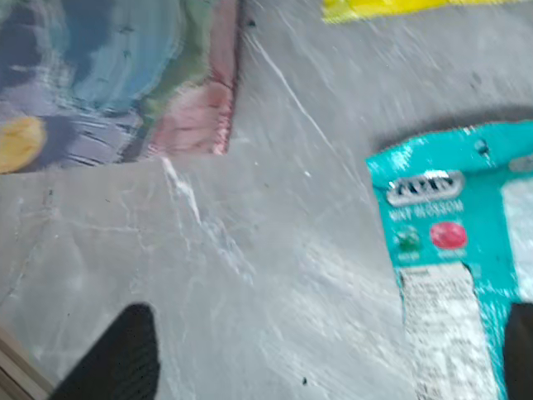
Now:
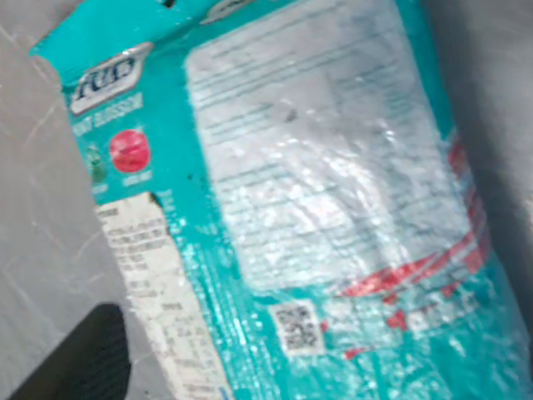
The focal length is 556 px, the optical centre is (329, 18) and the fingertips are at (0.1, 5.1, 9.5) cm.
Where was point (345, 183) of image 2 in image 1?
out of view
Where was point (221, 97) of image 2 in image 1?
[528, 213]
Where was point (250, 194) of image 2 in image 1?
out of view
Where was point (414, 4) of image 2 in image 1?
out of view
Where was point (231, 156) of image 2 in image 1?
[531, 250]
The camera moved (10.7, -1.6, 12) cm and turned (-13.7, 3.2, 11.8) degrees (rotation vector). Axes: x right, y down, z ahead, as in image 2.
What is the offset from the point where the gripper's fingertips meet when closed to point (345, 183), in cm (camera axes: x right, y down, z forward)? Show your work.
Match in image 1: out of view, so can't triangulate
Depth: about 12.3 cm
Right of the camera: about 0.4 cm
Down from the camera: about 3.4 cm
Offset = (right, down, depth) - fingertips = (0.4, 3.4, 12.3) - (0.1, 5.1, 9.5) = (0.3, -1.7, 2.8) cm
Between the fingers? no
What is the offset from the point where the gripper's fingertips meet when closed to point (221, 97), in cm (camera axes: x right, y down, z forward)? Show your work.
Match in image 1: (528, 213)
Lens distortion: small
Corrected for the turn = (528, 213) rotated by (13.7, -3.2, -11.8) degrees = (506, 33)
Disparity in x = 506 - 221 = 285 px
Pixels from centre = 506 - 329 = 177 px
Depth = (focal length * move right - pixels from centre * move ahead) / disparity = (556 * 10.7 - 177 * 12) / 285 = (5949.2 - 2124) / 285 = 3825.2 / 285 = 13.4 cm
Right of the camera = (x - centre x) * depth / focal length = (221 - 329) * 13.4 / 556 = -2.6 cm
Down from the camera = (y - centre y) * depth / focal length = (97 - 18) * 13.4 / 556 = 1.9 cm
Offset = (right, down, depth) - fingertips = (-2.6, 1.9, 13.4) - (0.1, 5.1, 9.5) = (-2.7, -3.2, 3.9) cm
Between the fingers? no
